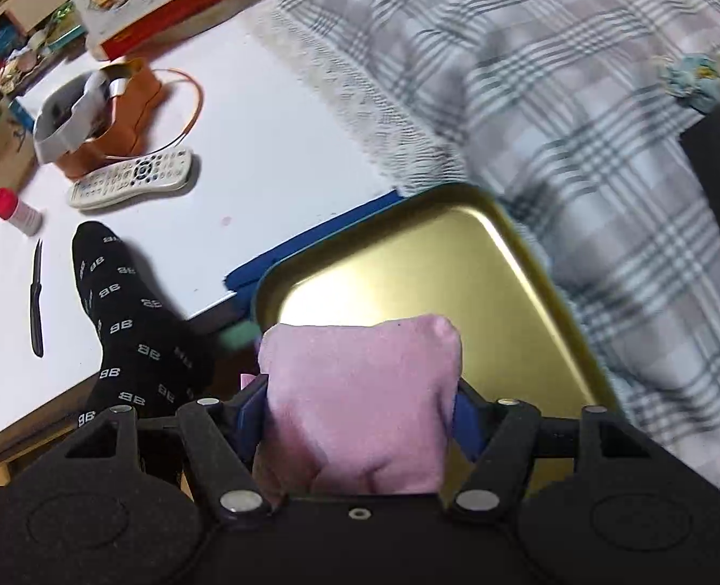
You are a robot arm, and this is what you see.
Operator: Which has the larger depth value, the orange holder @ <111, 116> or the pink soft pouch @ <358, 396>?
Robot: The orange holder
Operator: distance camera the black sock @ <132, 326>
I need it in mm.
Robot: Approximately 275 millimeters
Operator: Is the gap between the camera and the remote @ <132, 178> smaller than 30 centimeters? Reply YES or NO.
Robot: NO
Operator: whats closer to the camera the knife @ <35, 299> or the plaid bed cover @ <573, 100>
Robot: The plaid bed cover
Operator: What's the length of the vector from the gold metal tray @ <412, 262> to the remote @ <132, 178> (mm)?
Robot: Approximately 303 millimeters
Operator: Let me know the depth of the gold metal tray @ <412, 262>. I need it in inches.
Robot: Approximately 12.1 inches
